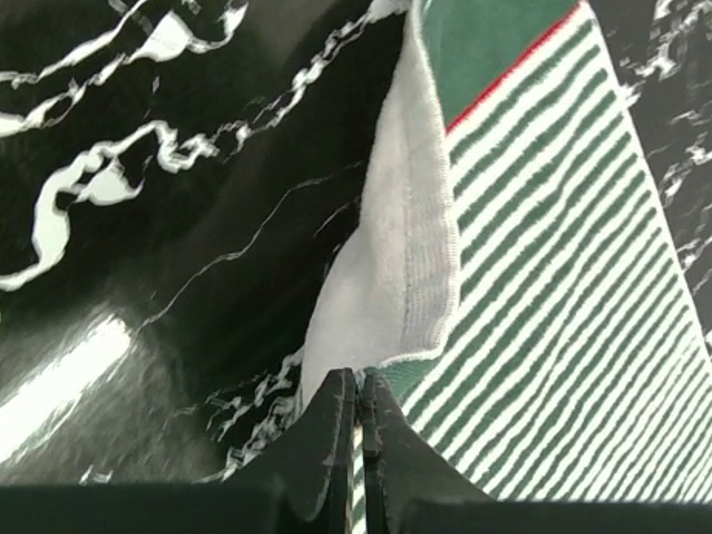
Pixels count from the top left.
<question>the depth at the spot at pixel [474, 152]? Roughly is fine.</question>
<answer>Close to 334 mm.</answer>
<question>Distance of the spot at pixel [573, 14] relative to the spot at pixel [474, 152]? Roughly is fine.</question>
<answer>Estimated: 111 mm.</answer>
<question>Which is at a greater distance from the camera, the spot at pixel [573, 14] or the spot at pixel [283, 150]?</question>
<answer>The spot at pixel [573, 14] lies farther out.</answer>
